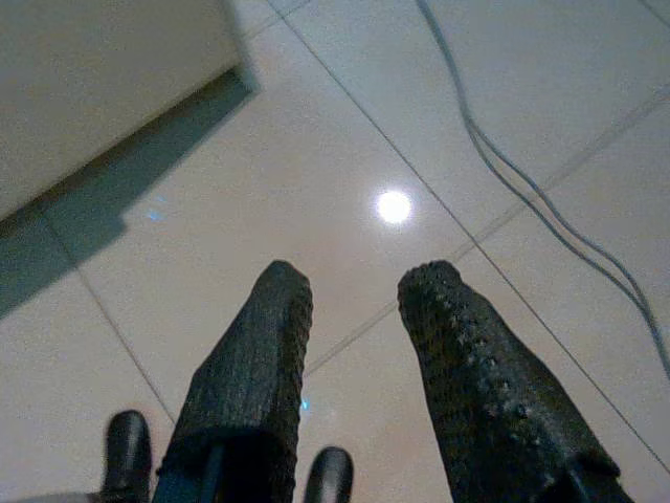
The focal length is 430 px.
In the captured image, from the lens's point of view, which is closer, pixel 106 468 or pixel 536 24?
pixel 106 468

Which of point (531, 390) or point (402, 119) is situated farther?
point (402, 119)

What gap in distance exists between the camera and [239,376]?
0.210 feet

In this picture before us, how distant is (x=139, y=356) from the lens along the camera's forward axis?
0.66 metres

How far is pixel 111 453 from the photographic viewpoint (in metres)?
0.61

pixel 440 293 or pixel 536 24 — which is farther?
pixel 536 24

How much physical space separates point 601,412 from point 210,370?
0.73 meters

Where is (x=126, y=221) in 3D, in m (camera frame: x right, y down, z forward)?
(-0.355, -0.042, 0.717)

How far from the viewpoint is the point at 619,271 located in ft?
2.23

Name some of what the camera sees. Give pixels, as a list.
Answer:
- tiled floor (345,190)
- cable (522,178)

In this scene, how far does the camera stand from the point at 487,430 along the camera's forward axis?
0.06m

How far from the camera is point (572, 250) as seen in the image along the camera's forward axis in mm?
691

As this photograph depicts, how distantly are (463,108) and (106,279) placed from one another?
0.68 meters

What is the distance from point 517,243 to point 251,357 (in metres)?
0.70

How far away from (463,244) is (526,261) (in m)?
0.10

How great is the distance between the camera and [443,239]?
70.0cm

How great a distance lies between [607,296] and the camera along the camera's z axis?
66.9 cm

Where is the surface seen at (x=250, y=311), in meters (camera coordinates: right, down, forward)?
(-0.015, 0.012, 0.077)
